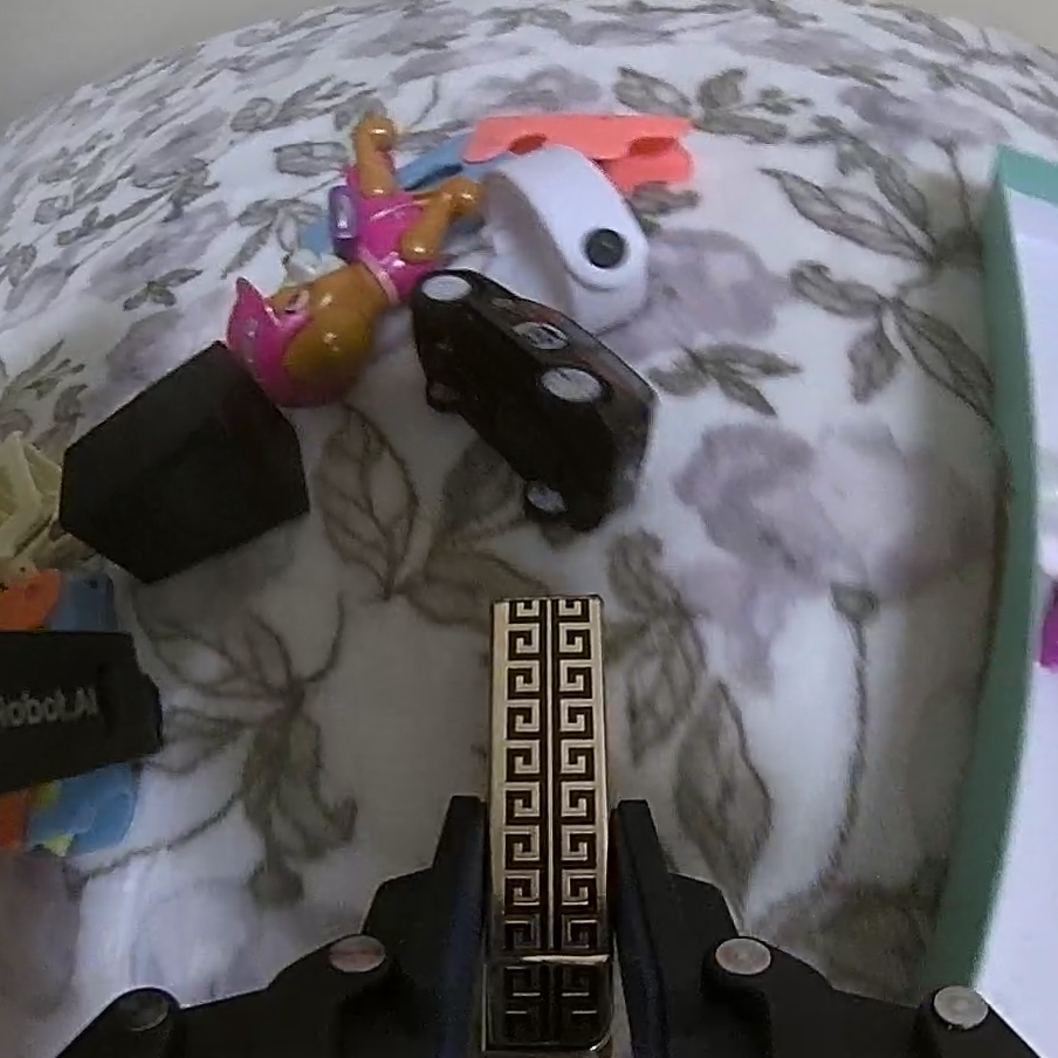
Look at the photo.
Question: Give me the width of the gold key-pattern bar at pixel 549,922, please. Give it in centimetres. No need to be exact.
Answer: ~2 centimetres

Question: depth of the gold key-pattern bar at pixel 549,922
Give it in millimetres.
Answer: ~105 millimetres

